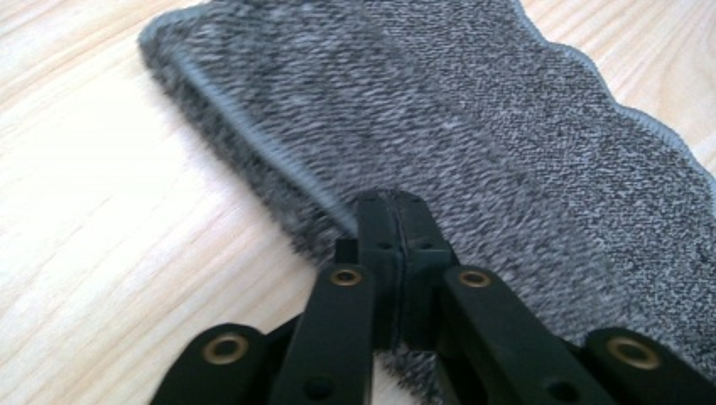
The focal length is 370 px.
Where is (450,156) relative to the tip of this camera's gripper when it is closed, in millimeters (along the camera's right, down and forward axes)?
(20, -22, 3)

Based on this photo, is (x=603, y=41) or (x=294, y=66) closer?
(x=294, y=66)

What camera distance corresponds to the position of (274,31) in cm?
12.2

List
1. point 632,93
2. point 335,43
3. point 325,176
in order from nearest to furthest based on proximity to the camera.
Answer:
point 325,176 → point 335,43 → point 632,93

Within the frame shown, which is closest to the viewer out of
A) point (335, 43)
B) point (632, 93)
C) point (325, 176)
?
point (325, 176)

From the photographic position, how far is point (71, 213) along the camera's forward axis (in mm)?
123

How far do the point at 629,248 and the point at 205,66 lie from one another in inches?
5.95

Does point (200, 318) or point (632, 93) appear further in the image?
point (632, 93)

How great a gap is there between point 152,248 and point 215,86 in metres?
0.060

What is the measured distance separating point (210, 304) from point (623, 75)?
197mm

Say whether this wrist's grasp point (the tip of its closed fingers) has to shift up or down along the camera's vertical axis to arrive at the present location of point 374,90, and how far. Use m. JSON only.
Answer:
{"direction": "up", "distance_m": 0.044}

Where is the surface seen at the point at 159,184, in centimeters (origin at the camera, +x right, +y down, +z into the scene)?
(-7.0, -0.6, 12.9)

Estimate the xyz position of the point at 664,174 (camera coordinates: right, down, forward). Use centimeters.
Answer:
(11.9, -1.1, 14.1)

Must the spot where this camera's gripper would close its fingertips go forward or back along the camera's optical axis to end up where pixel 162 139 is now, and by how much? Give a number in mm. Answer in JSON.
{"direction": "forward", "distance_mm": 18}

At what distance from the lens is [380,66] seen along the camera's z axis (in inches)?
4.92

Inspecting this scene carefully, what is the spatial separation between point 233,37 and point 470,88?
84mm

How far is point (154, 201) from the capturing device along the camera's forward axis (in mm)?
127

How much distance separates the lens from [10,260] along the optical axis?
0.118m

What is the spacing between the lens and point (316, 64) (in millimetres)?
119

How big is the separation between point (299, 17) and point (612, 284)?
0.135m

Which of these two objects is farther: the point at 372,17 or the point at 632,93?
the point at 632,93

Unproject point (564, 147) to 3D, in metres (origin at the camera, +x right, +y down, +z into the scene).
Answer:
(0.077, -0.021, 0.136)

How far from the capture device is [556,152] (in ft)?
0.439

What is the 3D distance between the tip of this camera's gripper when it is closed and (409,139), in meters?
0.028

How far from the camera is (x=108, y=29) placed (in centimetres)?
13.7

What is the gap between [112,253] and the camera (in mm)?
122

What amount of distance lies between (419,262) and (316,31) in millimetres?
89
